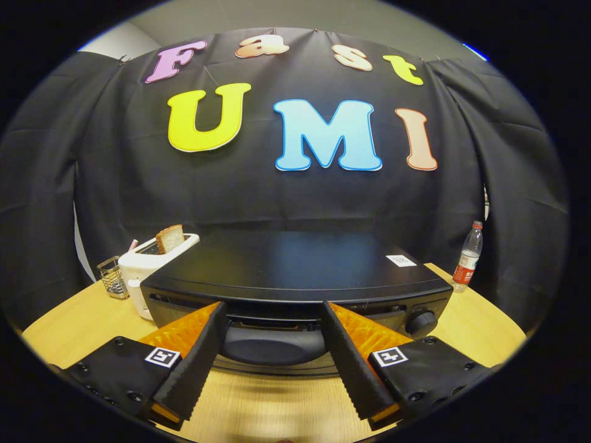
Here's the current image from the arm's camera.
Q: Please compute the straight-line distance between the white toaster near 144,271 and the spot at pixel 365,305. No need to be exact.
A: 0.31 metres.
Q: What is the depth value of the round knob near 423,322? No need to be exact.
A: 0.15 metres.
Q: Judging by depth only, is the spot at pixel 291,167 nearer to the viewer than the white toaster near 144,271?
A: No.
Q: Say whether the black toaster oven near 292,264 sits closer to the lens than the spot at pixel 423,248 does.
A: Yes.
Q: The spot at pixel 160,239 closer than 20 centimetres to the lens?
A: No.
